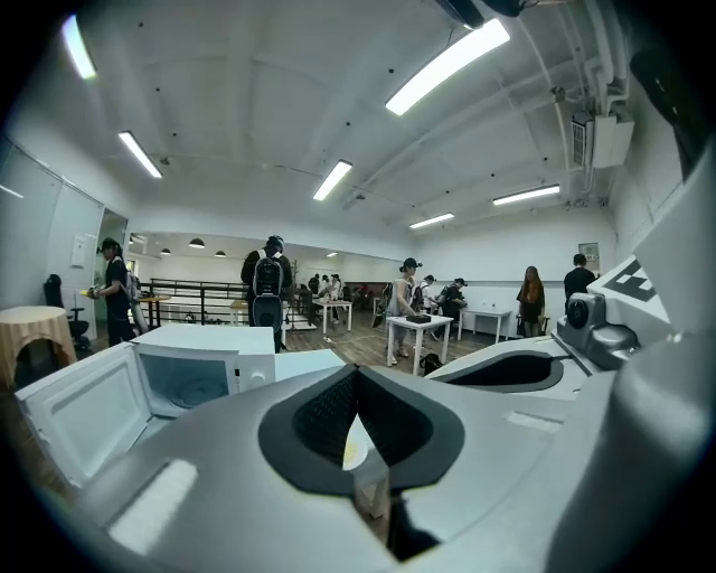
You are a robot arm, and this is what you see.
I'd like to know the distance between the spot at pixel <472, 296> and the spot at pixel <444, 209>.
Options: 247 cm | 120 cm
247 cm
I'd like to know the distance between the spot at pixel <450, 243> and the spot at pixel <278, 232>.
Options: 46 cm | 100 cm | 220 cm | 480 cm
480 cm
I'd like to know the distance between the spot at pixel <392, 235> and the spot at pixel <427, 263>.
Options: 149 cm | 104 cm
149 cm
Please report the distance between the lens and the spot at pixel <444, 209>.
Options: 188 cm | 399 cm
399 cm
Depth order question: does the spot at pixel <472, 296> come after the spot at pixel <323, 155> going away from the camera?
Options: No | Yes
Yes
